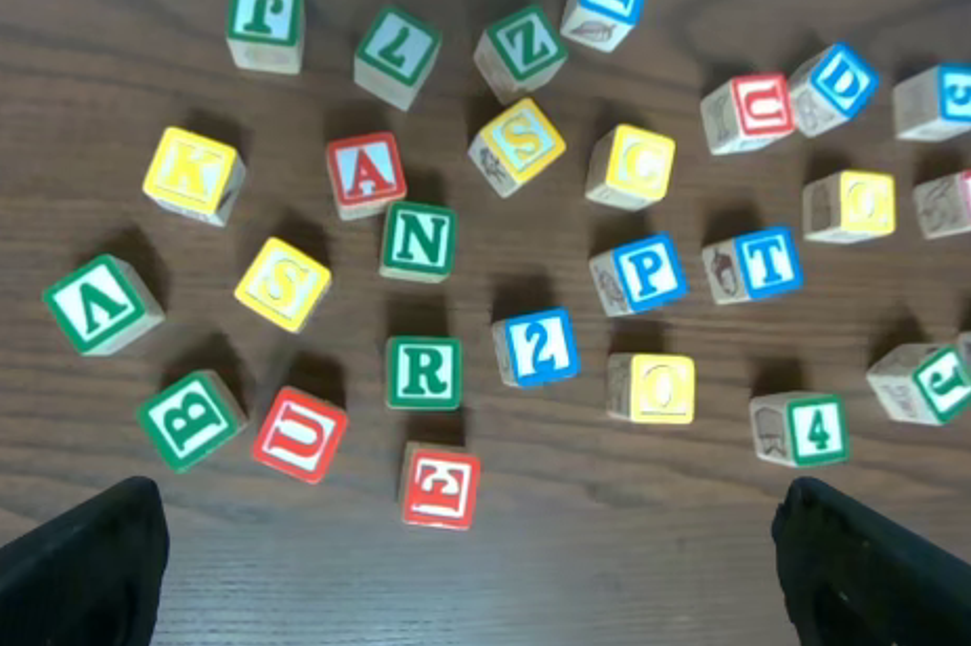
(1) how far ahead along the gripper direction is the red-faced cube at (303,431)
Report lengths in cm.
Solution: 15.0 cm.
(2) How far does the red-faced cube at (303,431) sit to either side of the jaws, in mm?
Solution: Left 65 mm.
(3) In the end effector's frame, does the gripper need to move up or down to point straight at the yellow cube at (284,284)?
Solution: Down.
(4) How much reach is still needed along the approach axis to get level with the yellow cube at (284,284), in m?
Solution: 0.182 m.
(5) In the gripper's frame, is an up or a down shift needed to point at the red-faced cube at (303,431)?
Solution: Down.
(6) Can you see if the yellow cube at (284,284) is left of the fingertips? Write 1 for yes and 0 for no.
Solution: 1
